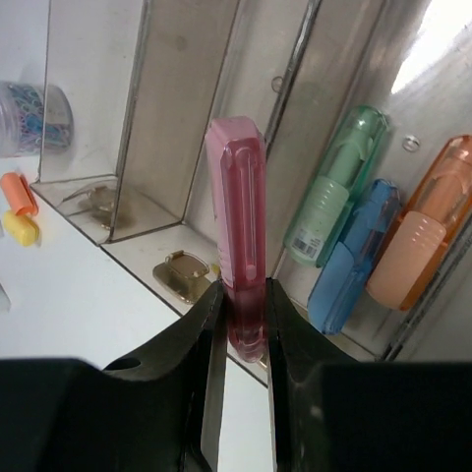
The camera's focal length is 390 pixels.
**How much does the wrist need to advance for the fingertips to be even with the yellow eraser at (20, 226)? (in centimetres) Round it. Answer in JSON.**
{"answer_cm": 17}

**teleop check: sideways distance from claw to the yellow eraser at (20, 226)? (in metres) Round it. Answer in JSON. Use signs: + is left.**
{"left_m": 0.23}

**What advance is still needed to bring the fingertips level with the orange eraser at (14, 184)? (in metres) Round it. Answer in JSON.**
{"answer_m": 0.20}

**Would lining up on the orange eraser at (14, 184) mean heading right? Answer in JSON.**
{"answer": false}

